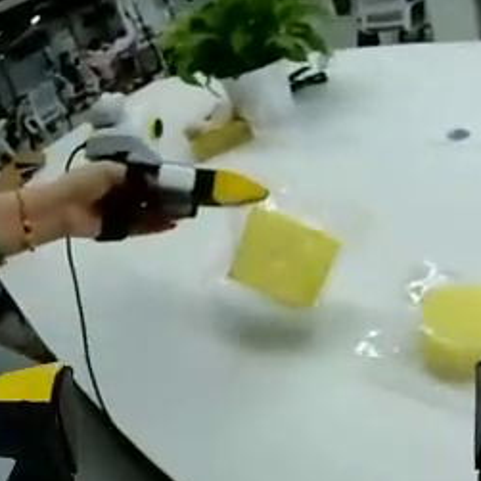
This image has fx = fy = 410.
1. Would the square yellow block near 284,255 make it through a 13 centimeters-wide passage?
Yep
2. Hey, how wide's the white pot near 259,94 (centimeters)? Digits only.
12.6
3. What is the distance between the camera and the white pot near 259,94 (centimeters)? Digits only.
82.9
